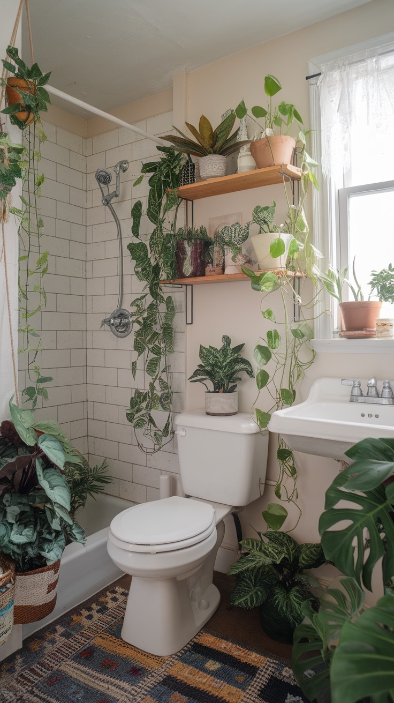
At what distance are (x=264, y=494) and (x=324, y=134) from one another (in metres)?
1.65

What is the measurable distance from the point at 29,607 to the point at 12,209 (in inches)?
56.1

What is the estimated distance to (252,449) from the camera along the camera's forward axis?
6.52 ft

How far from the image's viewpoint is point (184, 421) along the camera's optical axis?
213cm

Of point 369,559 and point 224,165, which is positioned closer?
point 369,559

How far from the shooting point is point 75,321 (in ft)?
9.70

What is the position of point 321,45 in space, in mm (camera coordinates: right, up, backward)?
(544, 1336, -2002)

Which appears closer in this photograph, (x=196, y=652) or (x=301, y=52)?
(x=196, y=652)

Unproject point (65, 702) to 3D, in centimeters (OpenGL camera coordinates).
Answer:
(-43, -115, -150)

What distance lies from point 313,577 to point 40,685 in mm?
1070

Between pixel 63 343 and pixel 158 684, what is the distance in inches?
74.5

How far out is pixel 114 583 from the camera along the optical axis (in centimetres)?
221

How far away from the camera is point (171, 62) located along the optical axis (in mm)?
2344

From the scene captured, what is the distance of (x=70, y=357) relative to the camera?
9.57 ft

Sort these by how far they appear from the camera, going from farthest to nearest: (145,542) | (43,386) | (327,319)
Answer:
1. (43,386)
2. (327,319)
3. (145,542)

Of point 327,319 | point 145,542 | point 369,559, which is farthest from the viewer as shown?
point 327,319

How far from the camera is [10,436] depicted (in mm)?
1671

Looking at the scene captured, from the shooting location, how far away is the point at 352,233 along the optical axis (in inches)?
80.9

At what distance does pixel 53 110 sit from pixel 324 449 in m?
2.51

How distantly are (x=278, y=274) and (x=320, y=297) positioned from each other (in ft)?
0.82

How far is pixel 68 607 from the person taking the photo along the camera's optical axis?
1996mm

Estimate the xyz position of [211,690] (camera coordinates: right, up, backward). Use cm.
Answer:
(5, -114, -154)

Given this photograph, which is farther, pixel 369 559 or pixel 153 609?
pixel 153 609
